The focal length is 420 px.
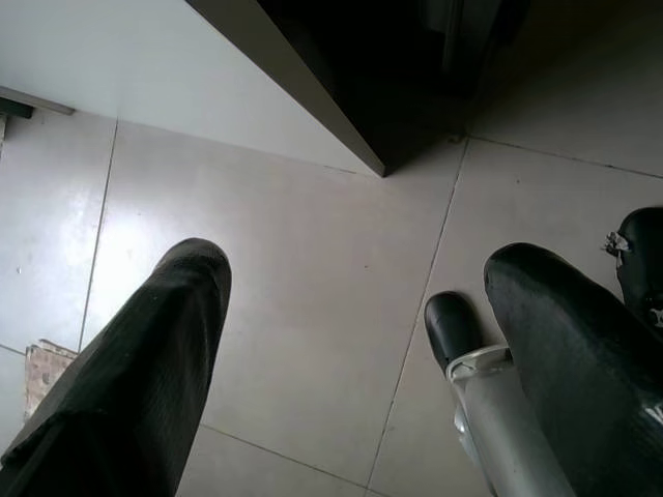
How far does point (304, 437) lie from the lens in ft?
2.364

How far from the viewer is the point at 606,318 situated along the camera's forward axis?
67mm

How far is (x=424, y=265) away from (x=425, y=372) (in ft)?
0.561

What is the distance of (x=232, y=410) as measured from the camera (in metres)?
0.743

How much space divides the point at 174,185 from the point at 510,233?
21.80 inches

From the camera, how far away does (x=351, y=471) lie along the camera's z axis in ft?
2.328

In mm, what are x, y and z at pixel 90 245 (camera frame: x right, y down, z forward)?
(-457, -3, 779)

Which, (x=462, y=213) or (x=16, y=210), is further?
(x=16, y=210)

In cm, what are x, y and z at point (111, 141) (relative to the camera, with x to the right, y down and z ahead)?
(-40.1, -19.0, 74.5)

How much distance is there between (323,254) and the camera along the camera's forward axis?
680mm

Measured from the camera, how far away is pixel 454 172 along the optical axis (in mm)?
626

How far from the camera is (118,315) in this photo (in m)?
0.069

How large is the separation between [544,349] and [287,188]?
0.623m

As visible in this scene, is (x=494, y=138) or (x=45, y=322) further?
(x=45, y=322)

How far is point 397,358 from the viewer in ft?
2.211

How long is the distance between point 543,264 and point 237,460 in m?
0.801

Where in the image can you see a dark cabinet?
[363,92]
